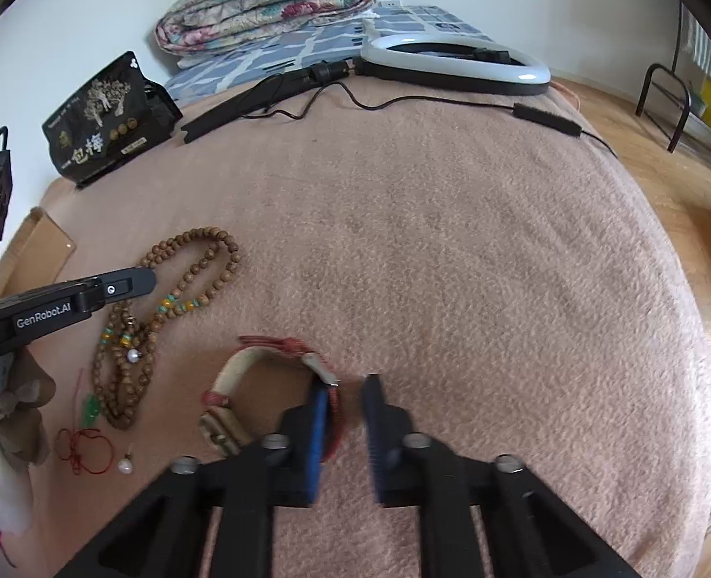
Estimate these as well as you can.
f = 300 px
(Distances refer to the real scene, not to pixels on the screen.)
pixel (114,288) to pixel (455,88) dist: 34.2cm
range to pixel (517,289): 13.2cm
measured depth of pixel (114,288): 14.0cm
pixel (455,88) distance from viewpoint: 24.9cm
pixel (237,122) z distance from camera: 28.4cm
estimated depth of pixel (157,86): 27.4cm
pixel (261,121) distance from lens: 27.1cm
